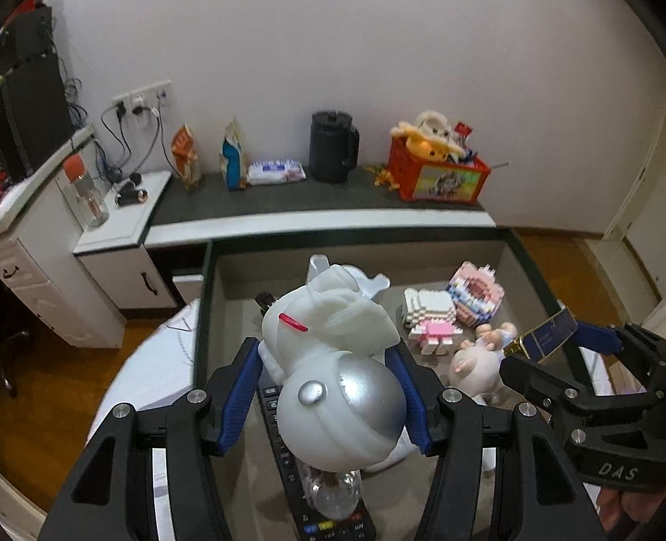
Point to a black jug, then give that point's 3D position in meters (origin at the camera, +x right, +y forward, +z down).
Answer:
[333,147], at (0.003, 0.782, -0.381)

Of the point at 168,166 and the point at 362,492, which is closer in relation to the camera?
the point at 362,492

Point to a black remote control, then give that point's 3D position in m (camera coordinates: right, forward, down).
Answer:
(284, 463), at (-0.027, 0.128, 0.114)

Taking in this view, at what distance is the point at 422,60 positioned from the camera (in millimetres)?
687

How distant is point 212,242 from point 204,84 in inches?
31.95

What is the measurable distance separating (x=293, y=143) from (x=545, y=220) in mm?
1728

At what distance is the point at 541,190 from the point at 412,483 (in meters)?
1.733

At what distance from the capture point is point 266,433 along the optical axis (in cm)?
15.2

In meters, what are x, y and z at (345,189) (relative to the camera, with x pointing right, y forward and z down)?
(0.044, 0.877, -0.272)

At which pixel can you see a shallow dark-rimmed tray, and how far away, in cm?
(205, 301), 16.0 cm

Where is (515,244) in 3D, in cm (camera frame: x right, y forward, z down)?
(18.2, 22.4, -2.6)

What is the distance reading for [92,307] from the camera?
676mm

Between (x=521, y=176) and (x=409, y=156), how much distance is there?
0.848m

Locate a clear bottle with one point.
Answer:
(335,496)

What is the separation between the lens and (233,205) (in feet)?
2.563

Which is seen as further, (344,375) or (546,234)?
(546,234)

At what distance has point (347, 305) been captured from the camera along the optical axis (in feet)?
0.315

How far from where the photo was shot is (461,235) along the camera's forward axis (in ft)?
0.748

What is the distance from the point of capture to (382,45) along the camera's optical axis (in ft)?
2.108

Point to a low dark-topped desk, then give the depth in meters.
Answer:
(293, 196), 0.830 meters

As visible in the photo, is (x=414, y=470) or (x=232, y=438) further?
(x=414, y=470)

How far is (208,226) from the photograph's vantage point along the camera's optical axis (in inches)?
28.22

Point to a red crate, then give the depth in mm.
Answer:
(438,174), 800 mm
